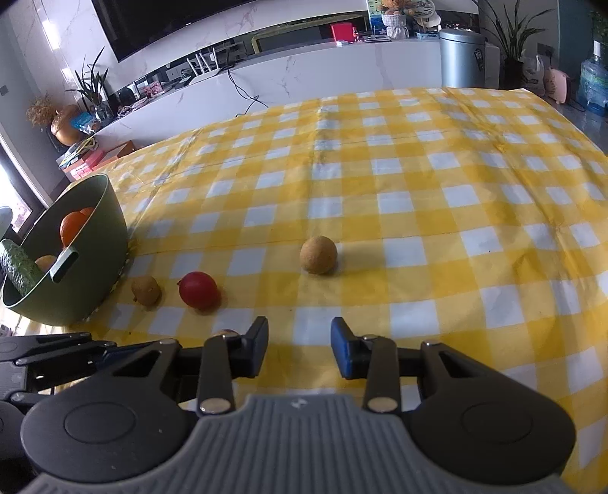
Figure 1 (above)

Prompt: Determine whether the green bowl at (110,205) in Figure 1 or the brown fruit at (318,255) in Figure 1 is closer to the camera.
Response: The brown fruit

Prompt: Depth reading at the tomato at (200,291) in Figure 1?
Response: About 7.9 inches

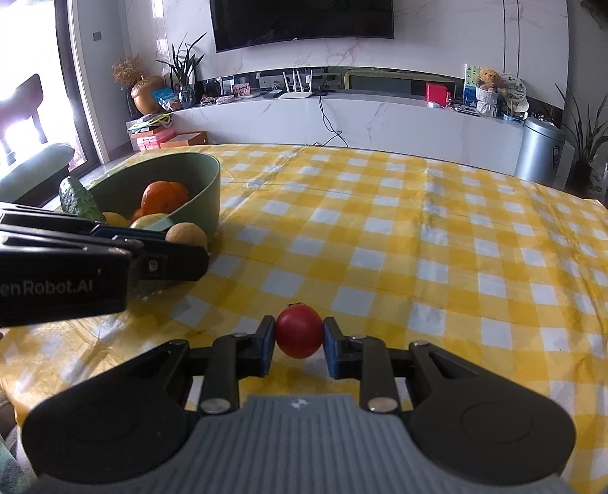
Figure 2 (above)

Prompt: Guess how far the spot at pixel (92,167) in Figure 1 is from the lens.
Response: About 64.1 inches

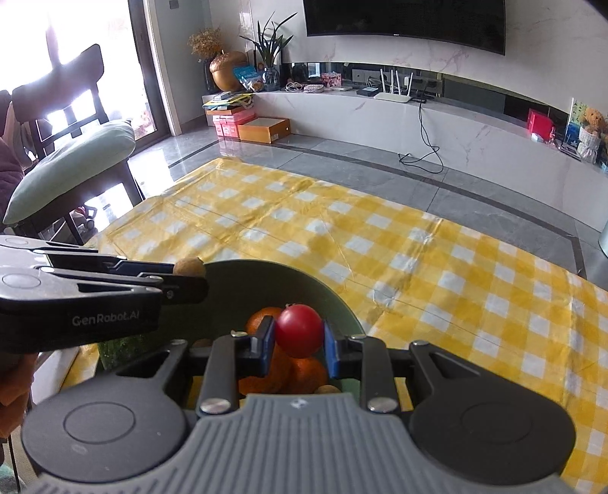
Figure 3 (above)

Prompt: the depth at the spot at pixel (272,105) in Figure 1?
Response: About 59.1 inches

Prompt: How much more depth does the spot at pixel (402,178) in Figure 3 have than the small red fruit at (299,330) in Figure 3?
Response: About 45.1 inches

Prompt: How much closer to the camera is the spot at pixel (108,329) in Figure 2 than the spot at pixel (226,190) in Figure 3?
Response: 10.9 inches

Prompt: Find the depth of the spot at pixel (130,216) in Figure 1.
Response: About 13.3 inches

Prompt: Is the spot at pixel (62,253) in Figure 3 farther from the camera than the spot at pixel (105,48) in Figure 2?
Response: No

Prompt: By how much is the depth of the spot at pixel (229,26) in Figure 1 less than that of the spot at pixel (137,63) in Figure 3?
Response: 18.4 inches

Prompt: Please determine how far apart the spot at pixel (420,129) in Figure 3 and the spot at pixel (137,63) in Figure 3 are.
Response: About 92.0 inches

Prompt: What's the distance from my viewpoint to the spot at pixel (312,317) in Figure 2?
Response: About 5.4 inches

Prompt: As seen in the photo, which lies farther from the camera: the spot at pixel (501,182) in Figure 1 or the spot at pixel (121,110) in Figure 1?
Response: The spot at pixel (121,110) in Figure 1

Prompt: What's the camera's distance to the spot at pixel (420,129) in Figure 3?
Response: About 51.5 inches

